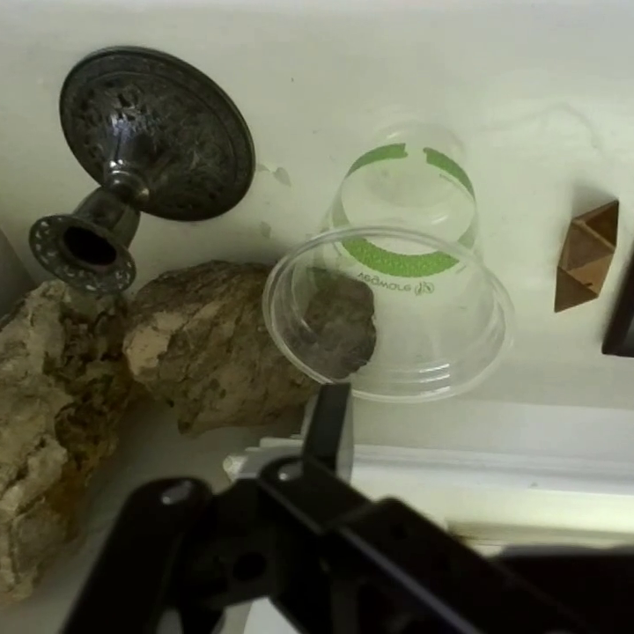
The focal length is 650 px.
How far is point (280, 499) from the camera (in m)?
0.107
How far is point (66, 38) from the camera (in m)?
0.282
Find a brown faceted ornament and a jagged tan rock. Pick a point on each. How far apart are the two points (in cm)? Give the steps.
Brown faceted ornament: pixel (587, 255), depth ≈ 32.4 cm
Jagged tan rock: pixel (6, 431), depth ≈ 31.1 cm
Difference in the image plane ≈ 29.6 cm
Depth difference = 32.4 - 31.1 = 1.3 cm
Total distance = sqrt(difference in the image plane^2 + depth difference^2) = sqrt(29.6^2 + 1.3^2) = 29.6 cm
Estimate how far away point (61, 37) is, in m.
0.283
